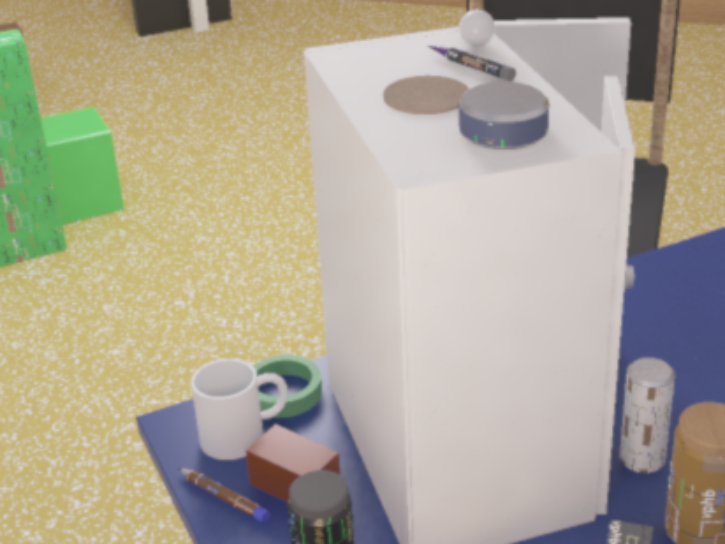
[INFO] the ball at <476, 27> z distance from camera (meters): 1.27
[INFO] point <659, 351> distance to camera (meters): 1.57
[INFO] which farther point <433, 525> vs the can at <504, 115>: point <433, 525>
[INFO] lens-to-mug at <234, 414> distance (meters): 1.40
[INFO] farther from viewpoint the jar at <708, 477> vs point <74, 486>: point <74, 486>
